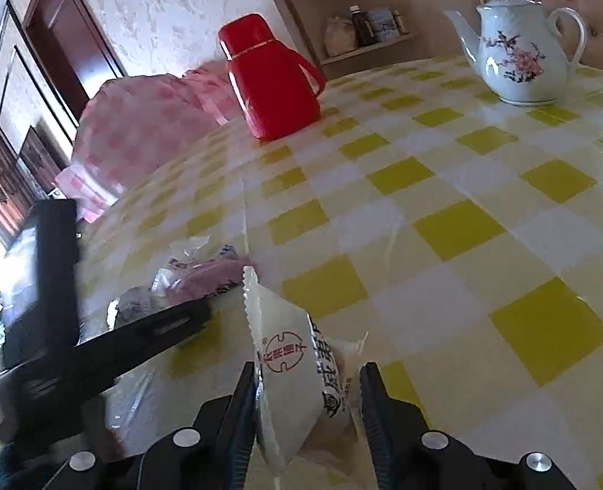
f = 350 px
pixel 269,358 distance from viewpoint: 10.4 centimetres.
lens-to-pixel 69,132 distance: 228.3 centimetres.
depth at pixel 203,284: 28.7 centimetres.
distance from camera to pixel 523,136: 31.1 centimetres.
